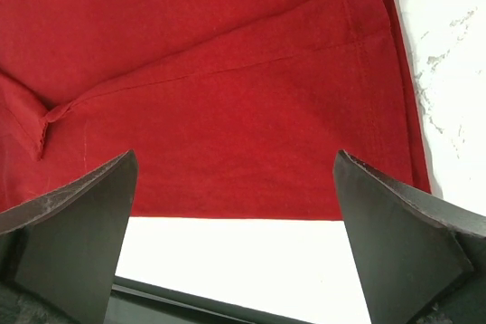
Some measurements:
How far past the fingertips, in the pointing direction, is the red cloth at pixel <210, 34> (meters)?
approx. 0.165 m
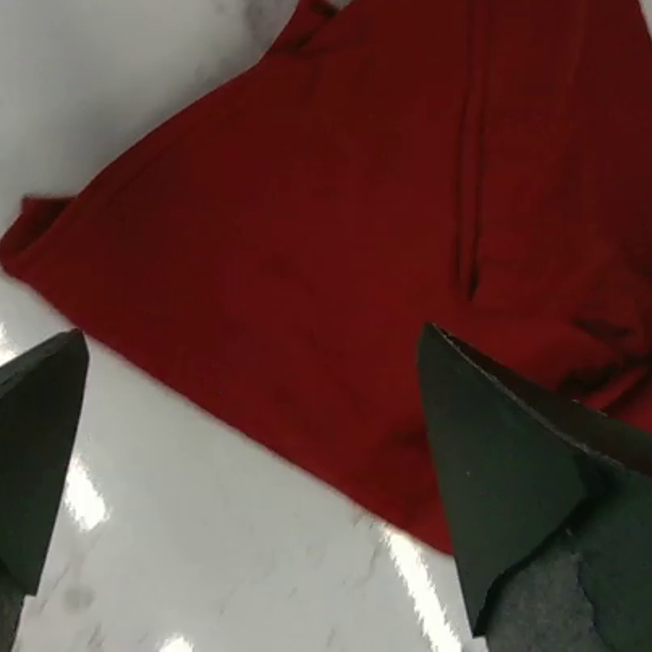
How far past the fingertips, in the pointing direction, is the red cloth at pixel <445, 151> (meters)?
approx. 0.128 m
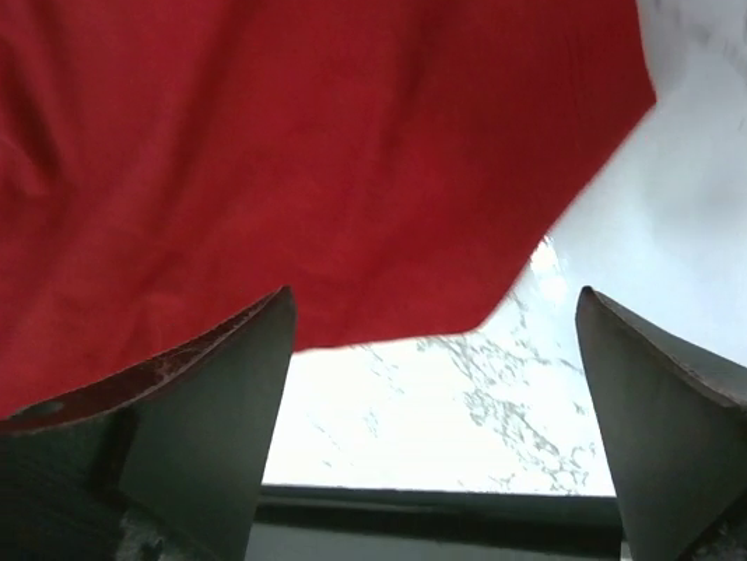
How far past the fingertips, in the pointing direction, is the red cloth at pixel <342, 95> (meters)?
approx. 0.079 m
